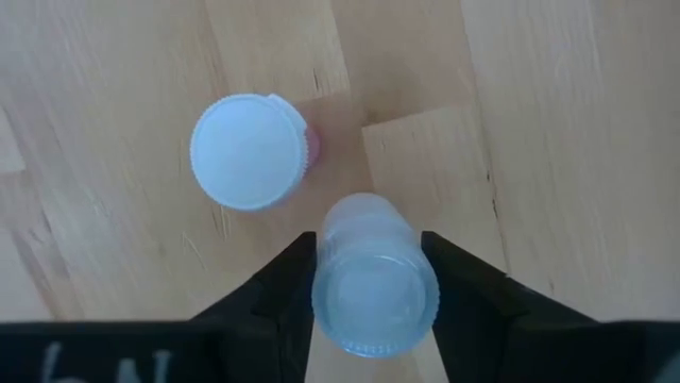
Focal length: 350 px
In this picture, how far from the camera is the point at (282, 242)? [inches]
Roughly 5.7 inches.
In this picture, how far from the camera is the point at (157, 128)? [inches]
Roughly 5.5 inches.
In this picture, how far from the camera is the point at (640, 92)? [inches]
Roughly 5.0 inches.
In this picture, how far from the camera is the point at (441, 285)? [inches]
Roughly 3.5 inches.
